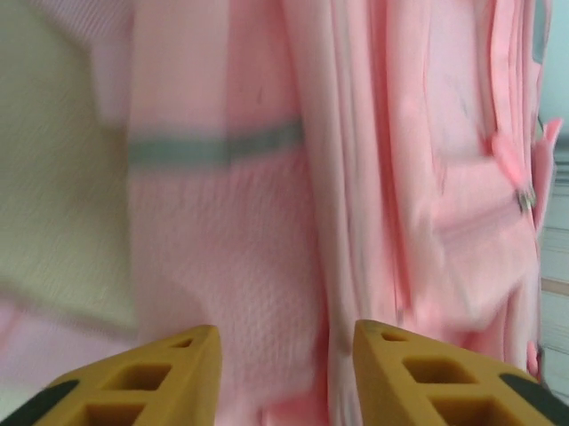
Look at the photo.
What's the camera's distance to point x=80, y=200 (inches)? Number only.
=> 5
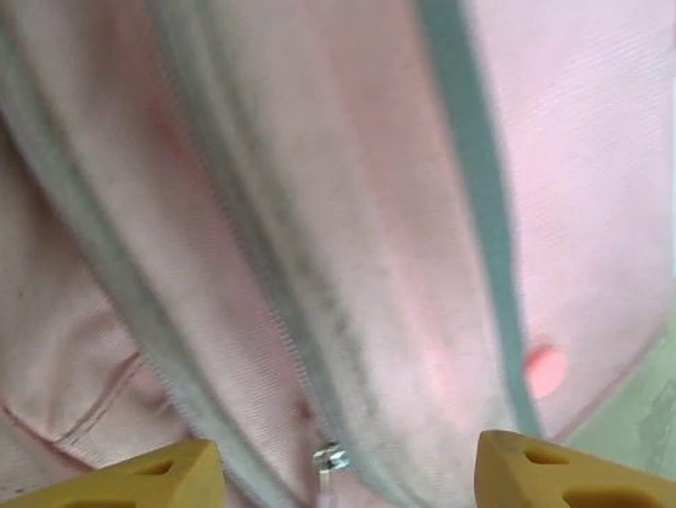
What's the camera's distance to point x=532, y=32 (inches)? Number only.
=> 5
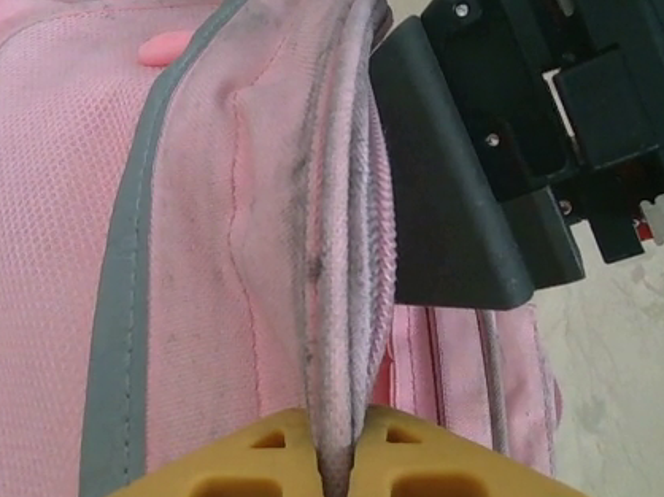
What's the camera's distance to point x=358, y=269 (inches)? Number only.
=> 3
